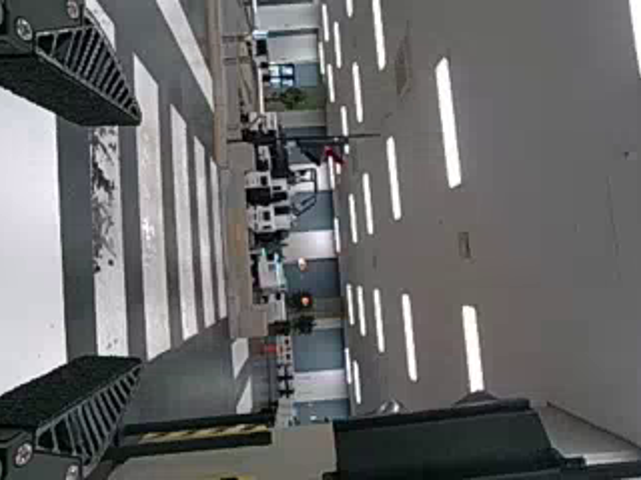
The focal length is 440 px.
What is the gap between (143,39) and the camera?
336.2cm

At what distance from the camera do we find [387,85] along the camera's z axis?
21.947ft

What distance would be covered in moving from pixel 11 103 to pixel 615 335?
2716 mm

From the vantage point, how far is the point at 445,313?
4.941 meters

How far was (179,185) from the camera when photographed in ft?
13.638

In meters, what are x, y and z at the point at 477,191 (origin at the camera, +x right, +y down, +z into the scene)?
(1.369, -0.430, 3.870)

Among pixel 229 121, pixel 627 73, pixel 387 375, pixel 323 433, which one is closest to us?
pixel 627 73

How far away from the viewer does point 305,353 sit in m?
13.374

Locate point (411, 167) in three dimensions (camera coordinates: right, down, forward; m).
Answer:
(1.199, -0.972, 5.835)

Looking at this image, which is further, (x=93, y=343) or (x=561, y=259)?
(x=561, y=259)

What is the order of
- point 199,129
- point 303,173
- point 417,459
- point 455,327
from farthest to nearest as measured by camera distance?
point 303,173 → point 199,129 → point 455,327 → point 417,459

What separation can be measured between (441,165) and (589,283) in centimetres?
243.9

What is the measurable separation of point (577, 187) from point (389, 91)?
4.563m

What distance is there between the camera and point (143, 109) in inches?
127.54

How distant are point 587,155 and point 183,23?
432.4 centimetres

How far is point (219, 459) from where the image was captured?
2400mm

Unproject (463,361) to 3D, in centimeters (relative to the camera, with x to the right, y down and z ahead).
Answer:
(144.2, 122.8, 447.2)

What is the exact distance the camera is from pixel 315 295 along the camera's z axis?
42.596 ft

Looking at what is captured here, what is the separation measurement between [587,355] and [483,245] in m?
1.423

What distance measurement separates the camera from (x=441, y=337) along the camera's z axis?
5.101 meters

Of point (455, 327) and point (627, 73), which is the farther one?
point (455, 327)

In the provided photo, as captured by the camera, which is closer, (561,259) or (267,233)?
(561,259)

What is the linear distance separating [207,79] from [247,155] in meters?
1.266
